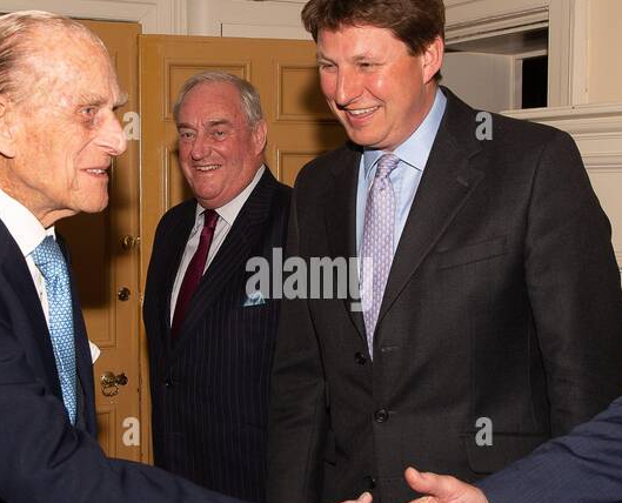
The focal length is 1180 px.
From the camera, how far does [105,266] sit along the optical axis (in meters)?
5.00

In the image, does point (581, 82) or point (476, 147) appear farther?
point (581, 82)

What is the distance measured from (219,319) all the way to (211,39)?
84.0 inches

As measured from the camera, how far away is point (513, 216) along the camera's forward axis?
89.3 inches

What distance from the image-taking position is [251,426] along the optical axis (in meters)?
3.07

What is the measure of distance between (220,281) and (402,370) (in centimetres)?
101

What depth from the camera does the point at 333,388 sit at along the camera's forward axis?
95.5 inches

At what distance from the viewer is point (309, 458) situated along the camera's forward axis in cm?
249

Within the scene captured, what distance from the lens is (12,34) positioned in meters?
1.95

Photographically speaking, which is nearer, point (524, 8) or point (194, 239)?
point (194, 239)

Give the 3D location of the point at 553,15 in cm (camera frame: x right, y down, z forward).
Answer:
(82, -79, 407)

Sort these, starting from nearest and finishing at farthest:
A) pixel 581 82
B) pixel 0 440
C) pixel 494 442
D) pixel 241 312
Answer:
pixel 0 440 → pixel 494 442 → pixel 241 312 → pixel 581 82

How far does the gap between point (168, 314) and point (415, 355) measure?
1262mm

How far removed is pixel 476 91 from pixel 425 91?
2.37 m

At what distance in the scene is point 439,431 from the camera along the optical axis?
223 centimetres

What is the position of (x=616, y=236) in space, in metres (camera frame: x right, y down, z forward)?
(0.93, -0.04, 3.62)

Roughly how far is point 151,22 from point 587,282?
132 inches

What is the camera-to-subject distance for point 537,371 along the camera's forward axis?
2.33 m

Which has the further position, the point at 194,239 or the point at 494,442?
the point at 194,239

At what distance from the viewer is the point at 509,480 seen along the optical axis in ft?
6.59

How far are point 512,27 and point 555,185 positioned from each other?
2.16m

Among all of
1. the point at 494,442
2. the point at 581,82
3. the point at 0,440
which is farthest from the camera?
the point at 581,82

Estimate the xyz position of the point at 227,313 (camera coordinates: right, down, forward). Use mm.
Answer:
(-222, 165, 3140)
